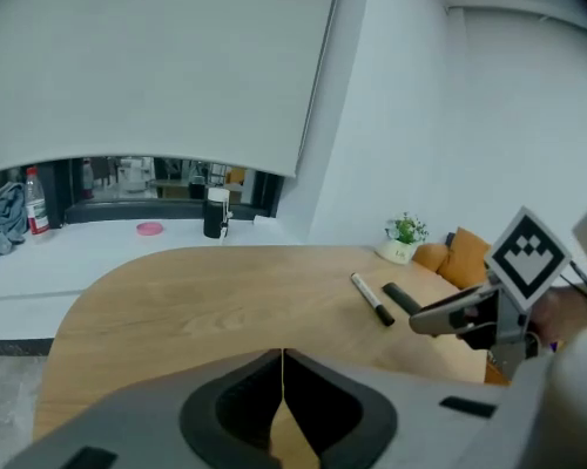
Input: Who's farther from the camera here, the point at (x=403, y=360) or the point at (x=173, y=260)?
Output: The point at (x=173, y=260)
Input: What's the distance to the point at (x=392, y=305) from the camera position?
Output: Roughly 0.315 m
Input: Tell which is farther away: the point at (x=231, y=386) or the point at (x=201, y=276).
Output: The point at (x=201, y=276)
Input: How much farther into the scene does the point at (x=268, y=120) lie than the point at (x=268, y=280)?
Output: Roughly 0.278 m
